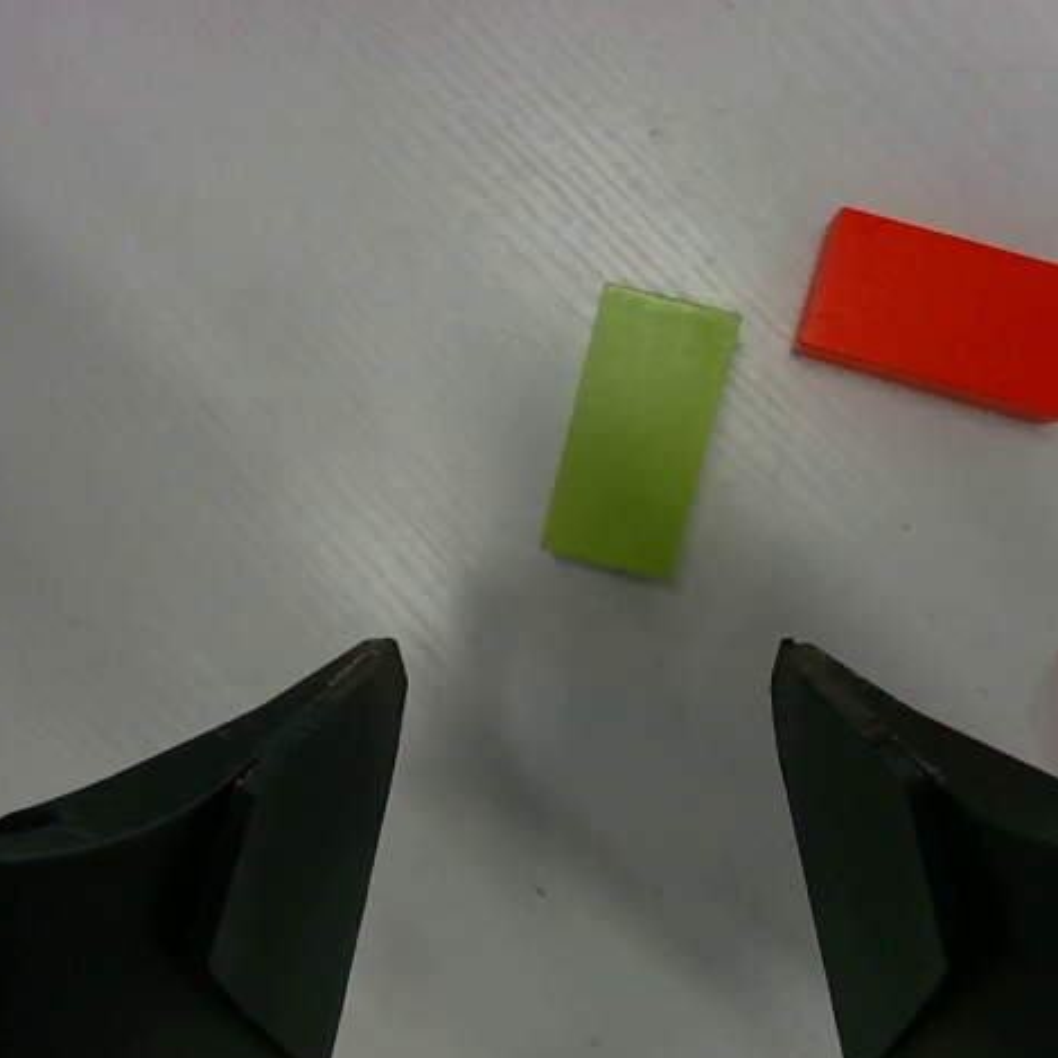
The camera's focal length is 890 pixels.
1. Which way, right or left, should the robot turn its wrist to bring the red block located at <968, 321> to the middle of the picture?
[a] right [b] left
a
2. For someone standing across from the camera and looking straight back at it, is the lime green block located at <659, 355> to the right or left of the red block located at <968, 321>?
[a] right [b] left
a
